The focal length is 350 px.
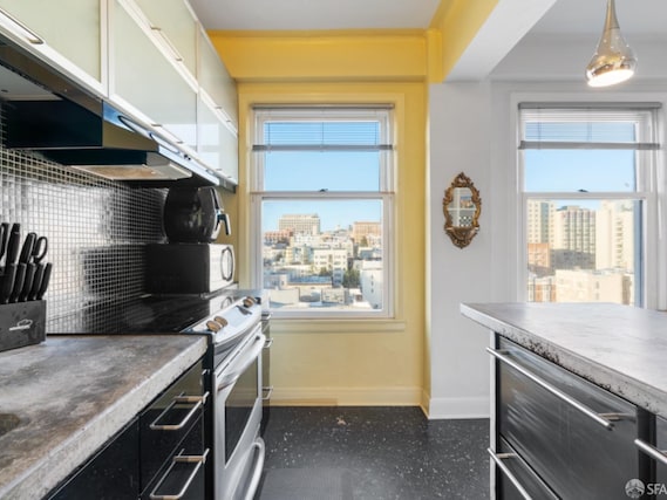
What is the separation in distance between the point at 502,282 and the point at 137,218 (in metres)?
2.50

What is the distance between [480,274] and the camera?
8.01ft

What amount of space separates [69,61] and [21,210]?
0.59 m

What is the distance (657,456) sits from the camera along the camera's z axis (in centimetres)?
65

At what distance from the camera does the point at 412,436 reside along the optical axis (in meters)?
2.17

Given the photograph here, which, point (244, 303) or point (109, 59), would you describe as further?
point (244, 303)

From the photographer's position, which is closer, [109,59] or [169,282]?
[109,59]

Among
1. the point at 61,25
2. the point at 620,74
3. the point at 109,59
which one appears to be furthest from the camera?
the point at 620,74

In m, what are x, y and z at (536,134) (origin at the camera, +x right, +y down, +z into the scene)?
(1.54, -0.88, 2.66)

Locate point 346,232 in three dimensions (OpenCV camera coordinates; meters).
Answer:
(0.10, -0.14, 2.69)

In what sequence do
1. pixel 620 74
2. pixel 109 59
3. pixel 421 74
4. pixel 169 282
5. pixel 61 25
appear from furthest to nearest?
pixel 421 74 > pixel 169 282 > pixel 620 74 > pixel 109 59 > pixel 61 25

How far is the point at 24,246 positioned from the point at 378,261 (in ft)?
6.91

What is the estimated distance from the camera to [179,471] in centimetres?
93

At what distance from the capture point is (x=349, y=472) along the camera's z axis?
71.2 inches

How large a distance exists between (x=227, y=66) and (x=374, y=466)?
8.87 ft

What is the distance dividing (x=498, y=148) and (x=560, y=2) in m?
0.90

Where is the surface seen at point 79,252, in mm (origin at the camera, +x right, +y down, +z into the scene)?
(-1091, 10, 1484)

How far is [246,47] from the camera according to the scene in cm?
247

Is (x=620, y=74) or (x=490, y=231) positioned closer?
(x=620, y=74)

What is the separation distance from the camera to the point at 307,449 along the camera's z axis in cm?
201

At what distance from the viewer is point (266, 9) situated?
2177 mm

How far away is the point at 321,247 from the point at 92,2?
1.92 meters

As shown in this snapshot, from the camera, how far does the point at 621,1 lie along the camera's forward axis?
7.05 feet
